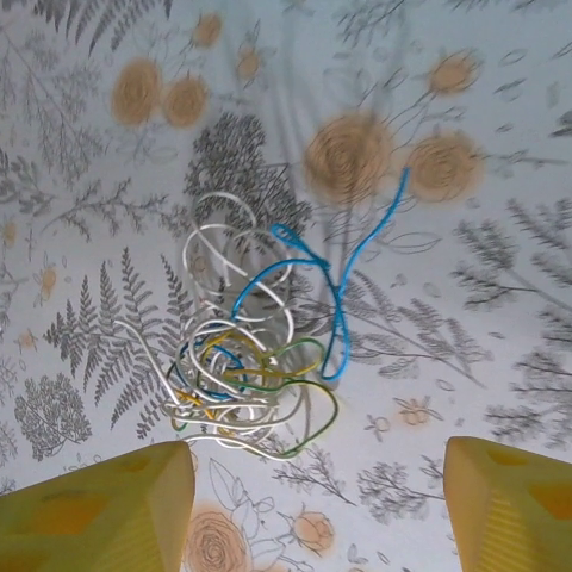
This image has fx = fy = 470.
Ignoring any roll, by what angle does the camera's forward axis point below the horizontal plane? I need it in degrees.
59
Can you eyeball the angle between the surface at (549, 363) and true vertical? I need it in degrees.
90
